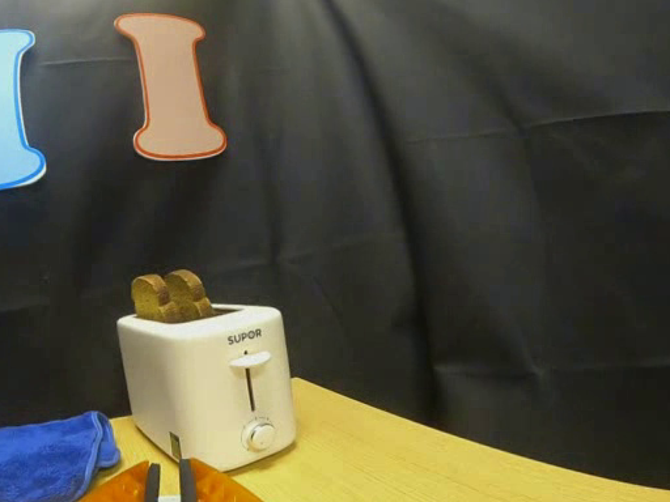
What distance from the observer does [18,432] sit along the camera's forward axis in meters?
0.303

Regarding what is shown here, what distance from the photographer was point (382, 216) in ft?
2.059

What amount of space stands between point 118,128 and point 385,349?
0.536 meters

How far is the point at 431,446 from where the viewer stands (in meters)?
0.336

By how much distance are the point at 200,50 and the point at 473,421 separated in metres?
0.784

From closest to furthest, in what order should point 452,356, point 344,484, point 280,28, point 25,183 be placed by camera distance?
point 344,484 < point 25,183 < point 452,356 < point 280,28

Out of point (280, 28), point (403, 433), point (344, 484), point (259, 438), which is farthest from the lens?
point (280, 28)

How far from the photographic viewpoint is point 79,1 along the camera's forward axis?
0.499 m

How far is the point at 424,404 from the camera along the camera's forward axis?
0.575m

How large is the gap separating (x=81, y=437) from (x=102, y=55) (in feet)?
2.015

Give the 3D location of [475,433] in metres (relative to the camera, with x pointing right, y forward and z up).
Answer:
(0.220, 0.510, -0.263)

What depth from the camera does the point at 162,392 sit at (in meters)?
0.325

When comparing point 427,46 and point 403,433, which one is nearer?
point 403,433

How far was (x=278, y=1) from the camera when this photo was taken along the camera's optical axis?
73.2 centimetres

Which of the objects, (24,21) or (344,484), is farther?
(24,21)

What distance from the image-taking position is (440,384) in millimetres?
563

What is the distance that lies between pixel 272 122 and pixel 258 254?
0.263 meters

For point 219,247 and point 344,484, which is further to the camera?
point 219,247

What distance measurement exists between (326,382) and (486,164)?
432mm

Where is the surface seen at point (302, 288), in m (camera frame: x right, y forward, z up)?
(-0.050, 0.657, -0.066)

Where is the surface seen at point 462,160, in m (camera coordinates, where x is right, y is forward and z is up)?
(0.189, 0.561, 0.141)

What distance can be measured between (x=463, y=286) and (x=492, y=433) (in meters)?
0.224

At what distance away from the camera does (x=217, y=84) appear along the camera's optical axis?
648mm
